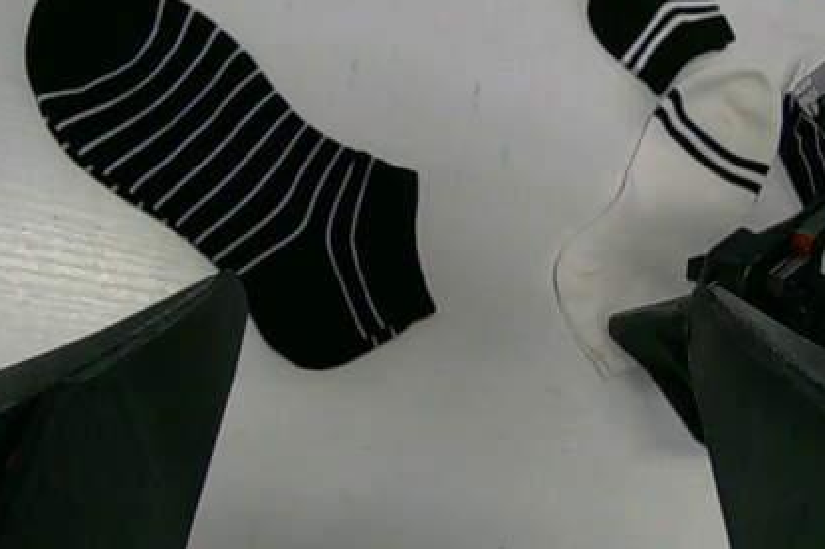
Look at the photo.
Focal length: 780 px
For a robot that picked up the banded sock located at <653, 12>, which way would it carry it to reach the striped sock located at <151, 98>, left or right in the frame?
=> left
Which way across the photo must the white sock located at <703, 157> be dragged so that it reaches the striped sock located at <151, 98>? Answer right or left.
=> left
Relative to the photo, should the white sock located at <703, 157> be pushed down or up so it arrives at the banded sock located at <653, 12>?
=> up
To be placed on the striped sock located at <151, 98>, does the banded sock located at <653, 12> have to go down or up in the frame?
=> down
